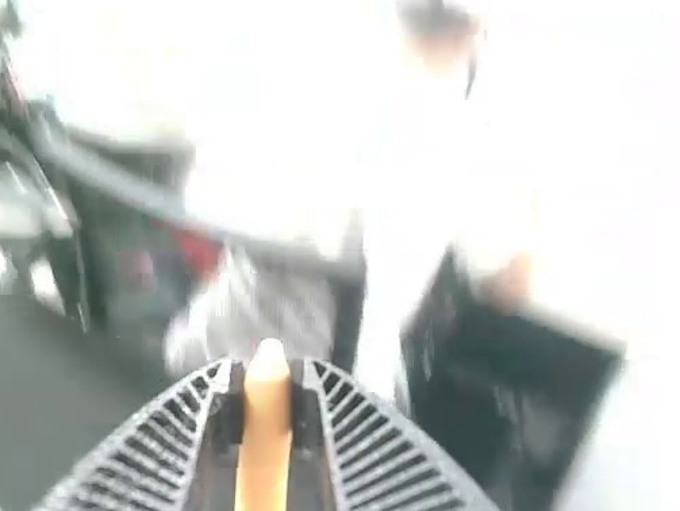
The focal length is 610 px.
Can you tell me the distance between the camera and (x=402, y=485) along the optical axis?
0.292 ft

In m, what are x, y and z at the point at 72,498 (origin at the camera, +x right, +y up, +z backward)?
(-0.037, -0.034, -0.084)

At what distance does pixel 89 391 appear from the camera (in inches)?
21.14

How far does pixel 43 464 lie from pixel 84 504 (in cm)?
42.6

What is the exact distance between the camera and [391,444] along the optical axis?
98mm

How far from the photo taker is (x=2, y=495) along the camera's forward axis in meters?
0.413

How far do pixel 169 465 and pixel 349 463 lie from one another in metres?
0.027

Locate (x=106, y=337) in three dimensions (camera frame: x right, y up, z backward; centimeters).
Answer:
(-24.0, -8.4, -61.9)

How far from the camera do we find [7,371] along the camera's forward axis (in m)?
0.531

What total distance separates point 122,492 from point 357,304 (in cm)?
58.9

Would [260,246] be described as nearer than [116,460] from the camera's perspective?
No

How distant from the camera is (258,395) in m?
0.125

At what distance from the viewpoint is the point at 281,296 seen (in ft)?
2.268

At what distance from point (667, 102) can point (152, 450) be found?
86.5 centimetres

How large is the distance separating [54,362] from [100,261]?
0.883 feet

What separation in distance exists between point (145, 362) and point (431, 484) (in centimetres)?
55.5

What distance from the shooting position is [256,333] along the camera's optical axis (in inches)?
27.91

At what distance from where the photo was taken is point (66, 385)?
1.751 ft

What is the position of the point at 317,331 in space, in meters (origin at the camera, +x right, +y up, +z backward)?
(-0.026, -0.087, -0.694)
